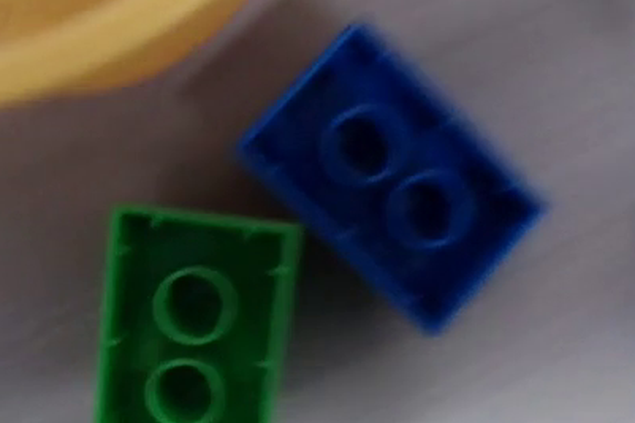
Starting at the middle of the photo, does the path to the green brick near (198, 347) head towards or away from the right border?
a: away from b: towards
Answer:
a
Would a person facing the camera need to reach to their left to get the green brick near (198, 347)?
a: yes b: no
Answer:
b
